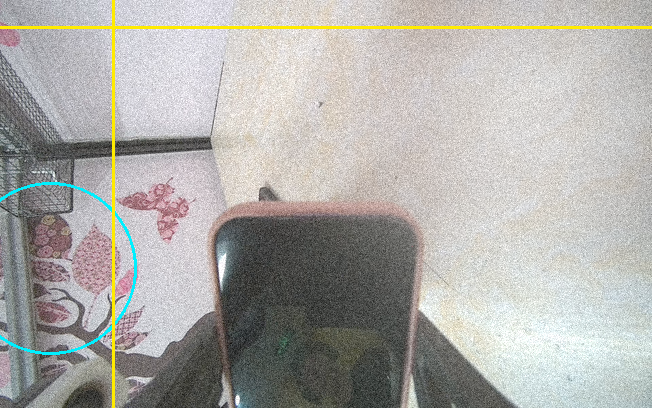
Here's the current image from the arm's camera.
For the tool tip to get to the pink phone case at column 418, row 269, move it 3.5 centimetres to the right, 3.3 centimetres up and 0.5 centimetres back.
